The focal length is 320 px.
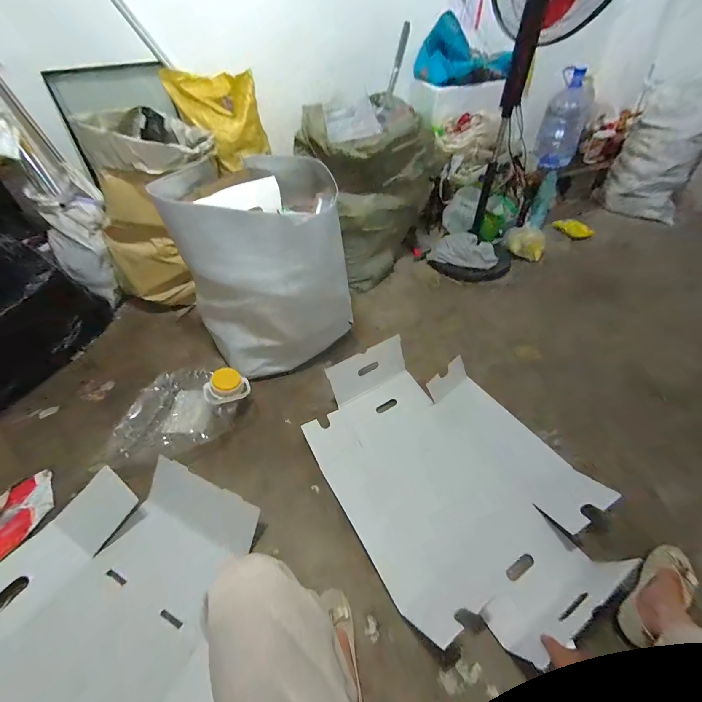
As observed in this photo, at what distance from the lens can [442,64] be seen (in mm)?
1449

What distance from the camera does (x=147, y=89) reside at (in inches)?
61.83

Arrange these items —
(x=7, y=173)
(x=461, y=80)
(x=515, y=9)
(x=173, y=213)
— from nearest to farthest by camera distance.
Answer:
(x=173, y=213) → (x=515, y=9) → (x=7, y=173) → (x=461, y=80)

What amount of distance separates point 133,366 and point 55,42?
1370 millimetres

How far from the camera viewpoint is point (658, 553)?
0.69 metres

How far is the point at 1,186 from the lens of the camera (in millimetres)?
1274

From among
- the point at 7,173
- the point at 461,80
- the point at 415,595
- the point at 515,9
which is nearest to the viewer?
the point at 415,595

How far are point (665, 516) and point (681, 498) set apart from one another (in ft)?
0.21

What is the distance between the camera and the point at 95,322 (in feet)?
4.64

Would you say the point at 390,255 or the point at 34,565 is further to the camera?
the point at 390,255

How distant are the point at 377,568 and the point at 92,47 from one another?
7.479 ft

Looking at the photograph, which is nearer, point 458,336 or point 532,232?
point 458,336

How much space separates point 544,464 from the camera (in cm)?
82.6

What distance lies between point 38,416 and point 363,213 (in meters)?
1.43

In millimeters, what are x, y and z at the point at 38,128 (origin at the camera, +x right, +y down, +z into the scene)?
(-1315, -937, 1333)

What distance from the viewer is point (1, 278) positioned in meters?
1.17

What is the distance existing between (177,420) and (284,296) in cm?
56.1

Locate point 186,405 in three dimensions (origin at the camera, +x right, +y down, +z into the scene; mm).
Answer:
(-562, 188, 1081)

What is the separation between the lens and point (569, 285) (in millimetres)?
1922

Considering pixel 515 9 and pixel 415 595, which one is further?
pixel 515 9

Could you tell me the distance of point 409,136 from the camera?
115.6 cm

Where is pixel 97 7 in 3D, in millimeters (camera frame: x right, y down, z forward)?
(-1092, -1478, 1360)

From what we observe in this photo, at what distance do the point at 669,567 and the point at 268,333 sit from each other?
3.752ft
